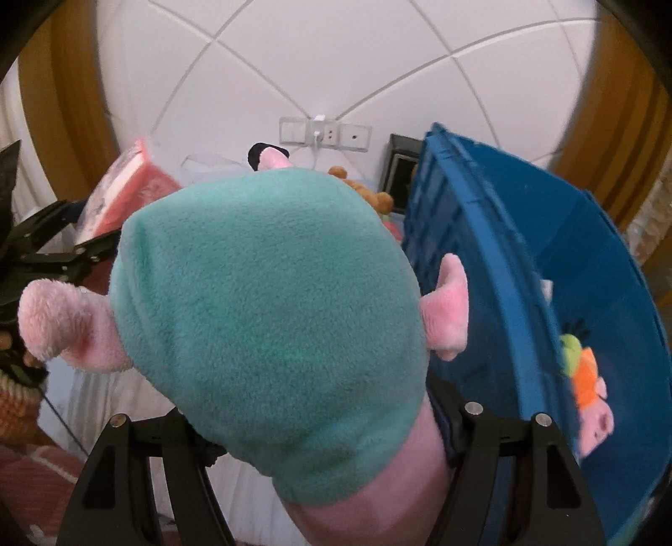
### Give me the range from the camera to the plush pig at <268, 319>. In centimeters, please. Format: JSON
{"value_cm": 6}

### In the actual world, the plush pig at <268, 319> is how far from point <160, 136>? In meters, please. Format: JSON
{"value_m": 0.70}

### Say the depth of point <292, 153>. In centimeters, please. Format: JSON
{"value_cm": 70}

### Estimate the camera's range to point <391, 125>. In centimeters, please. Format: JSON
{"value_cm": 57}

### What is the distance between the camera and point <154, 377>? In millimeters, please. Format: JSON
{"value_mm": 61}

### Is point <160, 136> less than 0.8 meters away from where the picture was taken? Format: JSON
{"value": true}

